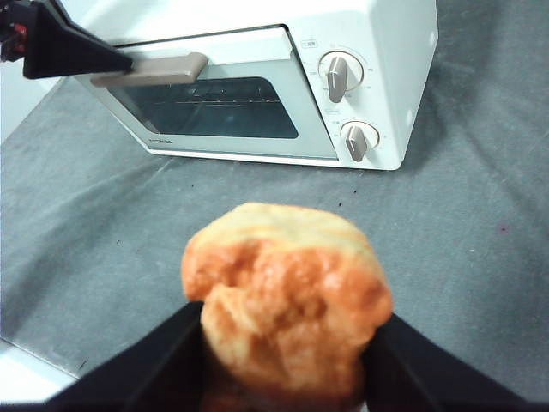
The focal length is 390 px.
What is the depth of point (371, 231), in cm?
39.2
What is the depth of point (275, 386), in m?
0.084
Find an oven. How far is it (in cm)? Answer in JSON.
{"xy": [386, 51], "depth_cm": 29.9}
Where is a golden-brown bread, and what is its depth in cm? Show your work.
Pixel: (283, 258)
Edge pixels: (202, 307), (392, 307)
Span in pixels = 392 - 202 = 190 px
Actual span ~ 4.4 cm
Depth = focal length * actual span / span in pixels = 390 * 4.4 / 190 = 9.0 cm
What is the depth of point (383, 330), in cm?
9.1
